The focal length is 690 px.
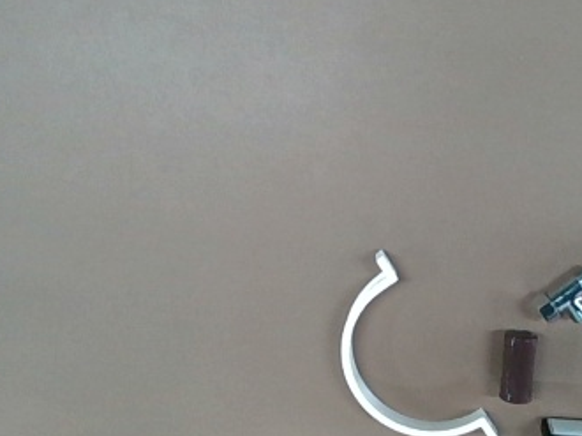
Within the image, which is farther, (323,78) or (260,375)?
(260,375)

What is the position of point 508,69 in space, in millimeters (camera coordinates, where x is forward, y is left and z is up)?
(570, -183, 125)

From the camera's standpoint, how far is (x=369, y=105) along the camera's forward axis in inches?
23.42

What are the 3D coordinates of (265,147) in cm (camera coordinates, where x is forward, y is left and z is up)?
(61.6, 2.1, 6.1)

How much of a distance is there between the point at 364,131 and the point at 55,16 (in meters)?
0.285

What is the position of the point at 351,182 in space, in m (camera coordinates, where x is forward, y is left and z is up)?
(0.605, -0.054, 0.030)

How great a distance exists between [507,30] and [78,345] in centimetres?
48.3

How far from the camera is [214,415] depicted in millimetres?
656

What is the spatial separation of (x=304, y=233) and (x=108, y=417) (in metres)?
0.268

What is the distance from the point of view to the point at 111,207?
649 mm

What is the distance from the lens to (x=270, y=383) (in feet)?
2.106

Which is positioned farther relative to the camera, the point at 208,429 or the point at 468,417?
the point at 208,429

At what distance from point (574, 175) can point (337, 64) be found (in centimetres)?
22.4

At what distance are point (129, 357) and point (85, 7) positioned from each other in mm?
314

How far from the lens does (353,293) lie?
61.7cm

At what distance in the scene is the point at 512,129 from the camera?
0.574 m

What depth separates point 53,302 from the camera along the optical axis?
67.1cm

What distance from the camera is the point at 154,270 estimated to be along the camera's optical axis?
64.9cm

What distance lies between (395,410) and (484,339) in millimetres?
107

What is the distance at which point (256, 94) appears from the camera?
0.612 metres
